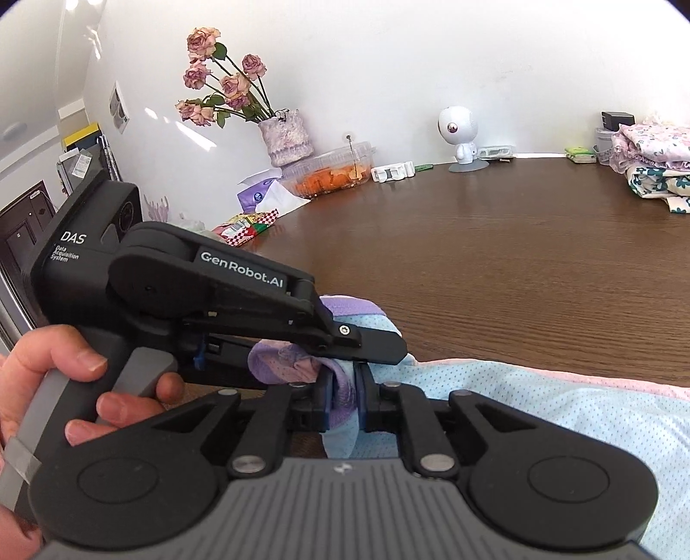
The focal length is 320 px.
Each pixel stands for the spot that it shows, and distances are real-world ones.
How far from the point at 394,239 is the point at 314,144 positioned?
0.633 meters

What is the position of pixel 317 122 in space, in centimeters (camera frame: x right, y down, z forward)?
(-7.8, -48.2, 82.4)

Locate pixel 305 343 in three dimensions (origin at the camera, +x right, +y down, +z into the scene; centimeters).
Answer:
(-1.8, 2.3, 14.5)

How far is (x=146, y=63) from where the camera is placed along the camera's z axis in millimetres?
1132

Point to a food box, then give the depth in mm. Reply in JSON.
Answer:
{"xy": [330, 172], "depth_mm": 734}

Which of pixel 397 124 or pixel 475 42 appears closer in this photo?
pixel 475 42

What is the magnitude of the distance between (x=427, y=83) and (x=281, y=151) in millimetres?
432

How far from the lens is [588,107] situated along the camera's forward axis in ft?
1.319

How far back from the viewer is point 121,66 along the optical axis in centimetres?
128.0

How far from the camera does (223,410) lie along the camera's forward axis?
7.5 centimetres

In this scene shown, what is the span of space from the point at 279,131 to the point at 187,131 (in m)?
0.797

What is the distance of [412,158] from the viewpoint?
2.378 feet

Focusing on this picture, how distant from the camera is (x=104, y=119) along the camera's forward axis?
1860 millimetres

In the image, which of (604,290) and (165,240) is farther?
(604,290)

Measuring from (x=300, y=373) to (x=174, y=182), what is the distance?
188.6 centimetres

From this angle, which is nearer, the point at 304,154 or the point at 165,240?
the point at 165,240

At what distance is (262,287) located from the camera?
0.389 ft

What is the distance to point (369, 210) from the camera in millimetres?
523
